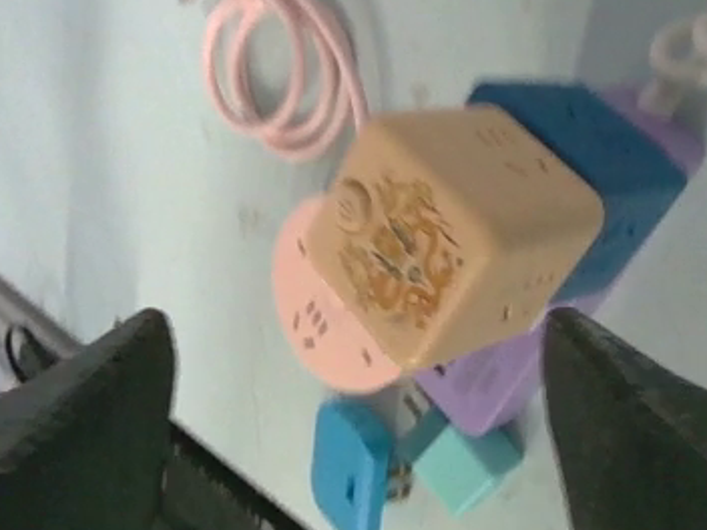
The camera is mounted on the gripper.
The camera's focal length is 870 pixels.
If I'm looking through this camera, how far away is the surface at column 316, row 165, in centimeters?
roughly 46.9 centimeters
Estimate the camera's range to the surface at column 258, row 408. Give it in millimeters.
roughly 537 millimeters
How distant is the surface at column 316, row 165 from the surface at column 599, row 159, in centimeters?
roughly 22.3 centimeters
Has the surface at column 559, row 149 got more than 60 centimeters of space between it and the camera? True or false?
false
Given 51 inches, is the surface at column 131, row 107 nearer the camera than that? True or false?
true
